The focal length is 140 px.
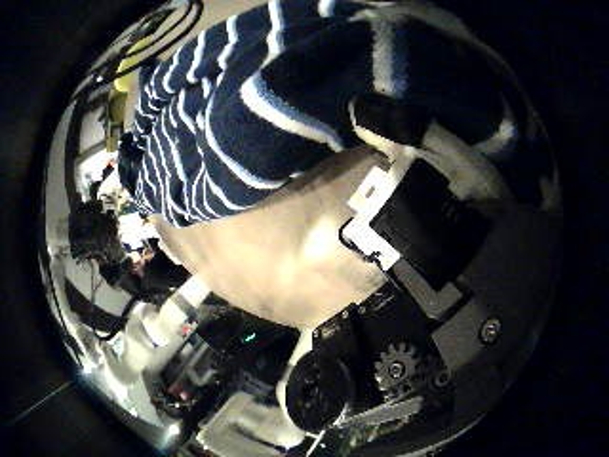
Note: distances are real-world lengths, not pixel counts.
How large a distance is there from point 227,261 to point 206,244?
5.0 cm

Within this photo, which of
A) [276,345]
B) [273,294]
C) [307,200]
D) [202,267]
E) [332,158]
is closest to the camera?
[332,158]

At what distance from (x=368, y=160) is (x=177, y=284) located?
1.82 meters

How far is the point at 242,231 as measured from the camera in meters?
0.15

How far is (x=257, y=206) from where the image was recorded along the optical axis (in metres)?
0.13

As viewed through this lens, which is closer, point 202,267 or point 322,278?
point 322,278

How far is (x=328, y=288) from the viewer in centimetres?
14.2

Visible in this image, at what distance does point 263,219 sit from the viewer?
13.1 cm

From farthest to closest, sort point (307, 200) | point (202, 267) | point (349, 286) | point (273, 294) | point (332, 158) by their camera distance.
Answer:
point (202, 267) → point (273, 294) → point (349, 286) → point (307, 200) → point (332, 158)

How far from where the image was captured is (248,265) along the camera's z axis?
185mm

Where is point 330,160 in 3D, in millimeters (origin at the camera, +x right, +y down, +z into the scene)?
(19, -40, 84)

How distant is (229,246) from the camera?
0.18m

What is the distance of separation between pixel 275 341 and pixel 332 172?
0.55m

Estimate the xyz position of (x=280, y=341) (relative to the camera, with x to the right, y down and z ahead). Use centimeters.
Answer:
(-6.3, 40.3, 40.5)

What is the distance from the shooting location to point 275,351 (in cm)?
36.6

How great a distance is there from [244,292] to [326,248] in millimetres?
206

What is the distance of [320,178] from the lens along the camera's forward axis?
9.2 centimetres

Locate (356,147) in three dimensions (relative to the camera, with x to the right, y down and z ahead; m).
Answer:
(0.034, -0.045, 0.074)

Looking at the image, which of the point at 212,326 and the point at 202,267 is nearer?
the point at 202,267

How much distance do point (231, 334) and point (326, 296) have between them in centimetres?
49.7

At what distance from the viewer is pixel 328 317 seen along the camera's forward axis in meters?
0.17

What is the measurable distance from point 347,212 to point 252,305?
0.28 metres

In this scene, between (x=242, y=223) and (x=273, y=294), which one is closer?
(x=242, y=223)
